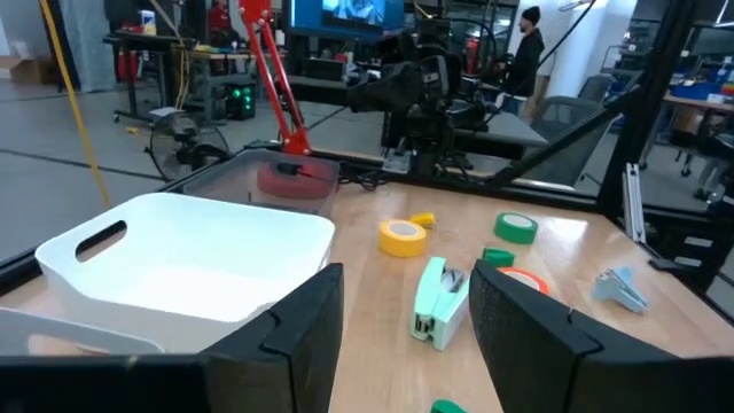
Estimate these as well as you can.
### What is the depth gap between the gripper fingertips and the yellow tape roll, along the approach direction only?
A. 33 cm
B. 17 cm
A

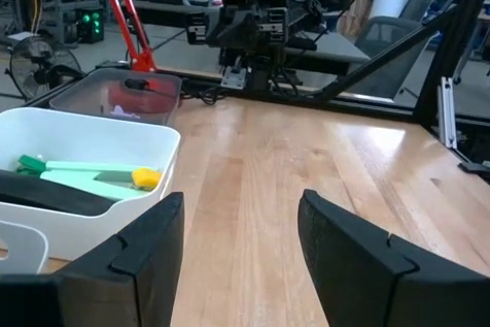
### What is the depth gap between the gripper fingertips and the white bin located at (65,136), along the approach direction only?
A. 26 cm
B. 17 cm
A

